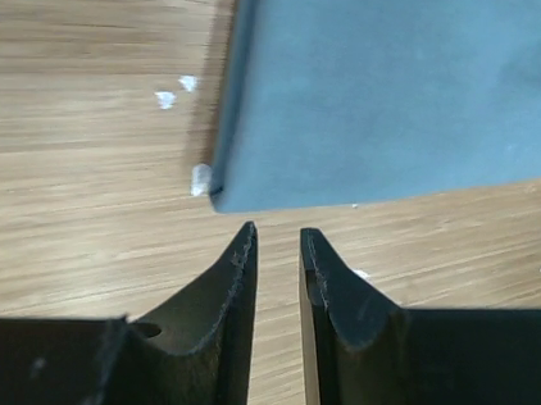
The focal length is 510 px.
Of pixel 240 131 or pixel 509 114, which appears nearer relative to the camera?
pixel 240 131

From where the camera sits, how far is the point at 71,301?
8.91 inches

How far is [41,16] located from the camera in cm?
15.3

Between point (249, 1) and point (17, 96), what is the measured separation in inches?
3.27

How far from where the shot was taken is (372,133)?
214mm

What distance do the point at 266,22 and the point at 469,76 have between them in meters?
0.10

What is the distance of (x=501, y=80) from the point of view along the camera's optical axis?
0.22 meters

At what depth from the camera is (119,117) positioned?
0.18 metres

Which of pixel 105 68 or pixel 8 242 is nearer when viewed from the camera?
pixel 105 68

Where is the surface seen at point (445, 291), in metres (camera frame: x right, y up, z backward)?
(0.129, -0.065, -0.369)

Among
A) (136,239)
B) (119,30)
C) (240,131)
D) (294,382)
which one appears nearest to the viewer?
(119,30)

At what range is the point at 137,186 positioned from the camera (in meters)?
0.20

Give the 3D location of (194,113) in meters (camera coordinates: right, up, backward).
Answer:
(-0.030, 0.035, -0.195)

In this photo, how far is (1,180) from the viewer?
0.18m

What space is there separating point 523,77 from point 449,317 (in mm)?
229

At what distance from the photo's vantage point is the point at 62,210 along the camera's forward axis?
19.7 centimetres

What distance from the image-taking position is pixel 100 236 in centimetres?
21.2

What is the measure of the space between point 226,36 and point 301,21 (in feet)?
0.09

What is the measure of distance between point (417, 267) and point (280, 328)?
100 millimetres

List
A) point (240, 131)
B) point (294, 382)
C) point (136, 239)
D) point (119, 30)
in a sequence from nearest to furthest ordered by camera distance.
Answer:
point (119, 30), point (240, 131), point (136, 239), point (294, 382)

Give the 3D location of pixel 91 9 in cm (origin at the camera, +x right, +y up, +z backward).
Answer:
(-5.7, 6.1, -15.8)

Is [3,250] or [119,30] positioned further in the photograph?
[3,250]

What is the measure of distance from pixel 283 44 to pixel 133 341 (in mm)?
162
